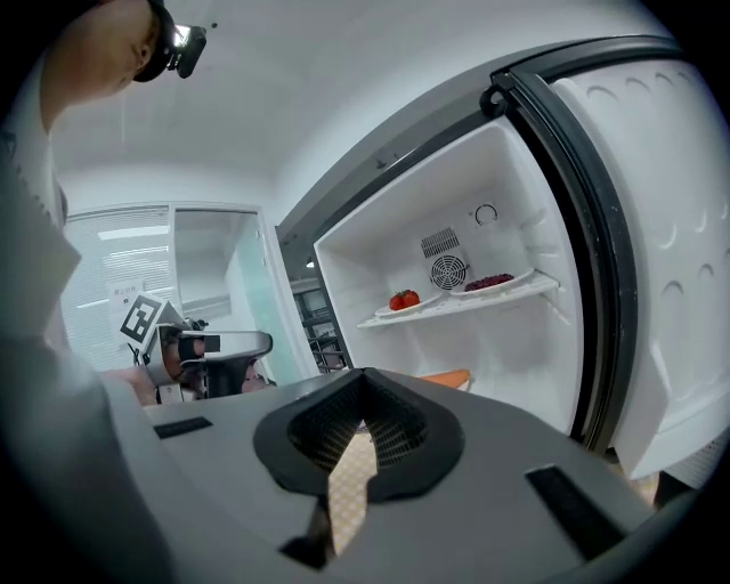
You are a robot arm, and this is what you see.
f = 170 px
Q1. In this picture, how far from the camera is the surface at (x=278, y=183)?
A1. It's about 1689 mm away.

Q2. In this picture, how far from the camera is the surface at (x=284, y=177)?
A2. It's about 1611 mm away.

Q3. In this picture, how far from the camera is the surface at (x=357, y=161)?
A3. It's about 1199 mm away.

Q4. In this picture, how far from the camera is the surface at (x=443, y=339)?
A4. It's about 406 mm away.

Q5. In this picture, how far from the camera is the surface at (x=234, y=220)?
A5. It's about 1531 mm away.

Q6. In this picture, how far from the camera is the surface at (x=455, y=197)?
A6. It's about 291 mm away.

